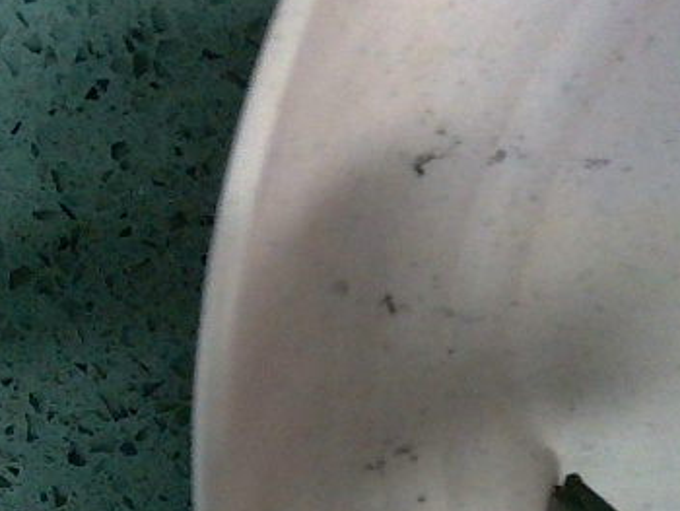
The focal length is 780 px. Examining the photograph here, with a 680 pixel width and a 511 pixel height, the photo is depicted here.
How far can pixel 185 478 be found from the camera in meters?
0.095

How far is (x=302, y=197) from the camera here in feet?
0.250

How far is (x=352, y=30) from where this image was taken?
0.242 ft

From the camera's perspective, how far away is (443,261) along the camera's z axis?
9.1 cm

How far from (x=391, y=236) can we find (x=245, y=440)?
28 mm

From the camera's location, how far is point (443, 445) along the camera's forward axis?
94 millimetres

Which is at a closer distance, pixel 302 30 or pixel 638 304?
pixel 302 30

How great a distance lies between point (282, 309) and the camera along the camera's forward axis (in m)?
0.076

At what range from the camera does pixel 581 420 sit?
98 mm

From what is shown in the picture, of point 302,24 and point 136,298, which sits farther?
point 136,298

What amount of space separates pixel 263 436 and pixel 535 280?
39 millimetres

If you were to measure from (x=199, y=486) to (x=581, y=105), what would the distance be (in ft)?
0.201

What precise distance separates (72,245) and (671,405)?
77 mm

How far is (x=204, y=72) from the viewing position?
9.2 centimetres

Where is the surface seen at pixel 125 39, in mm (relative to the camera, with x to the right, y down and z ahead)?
(-24, -24, 90)

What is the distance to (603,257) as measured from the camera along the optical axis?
9.6 centimetres

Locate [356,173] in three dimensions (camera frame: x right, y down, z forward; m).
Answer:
(0.002, -0.008, 0.082)

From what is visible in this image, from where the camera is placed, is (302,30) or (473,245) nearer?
(302,30)

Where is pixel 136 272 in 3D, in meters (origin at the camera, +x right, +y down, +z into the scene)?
(-0.024, 0.002, 0.092)
